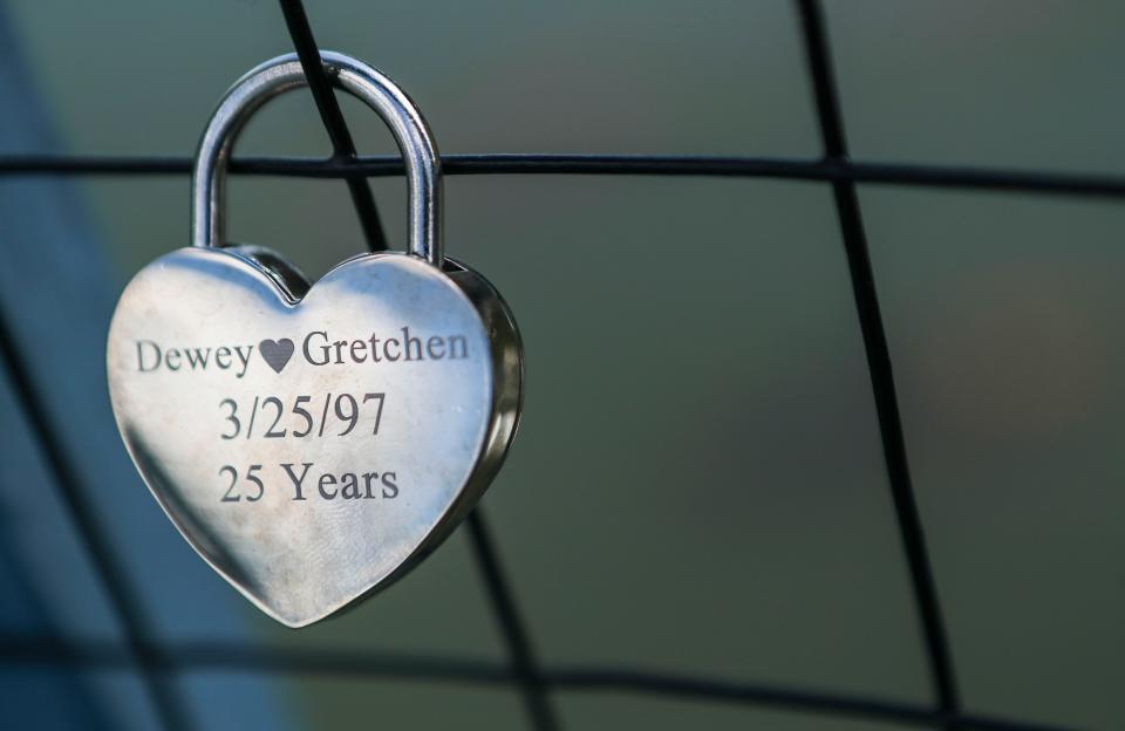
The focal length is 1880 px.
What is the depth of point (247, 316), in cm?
21.7
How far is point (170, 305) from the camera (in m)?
0.219
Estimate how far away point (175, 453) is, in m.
0.222
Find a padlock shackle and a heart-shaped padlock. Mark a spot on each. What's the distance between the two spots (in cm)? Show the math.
Padlock shackle: at (353, 86), depth ~ 21.7 cm
Heart-shaped padlock: at (313, 381), depth ~ 21.3 cm
Gap in the image plane ~ 3.4 cm
Depth gap = 21.7 - 21.3 = 0.4 cm
Straight-line distance = sqrt(gap in the image plane**2 + depth gap**2) = sqrt(3.4**2 + 0.4**2) = 3.4 cm
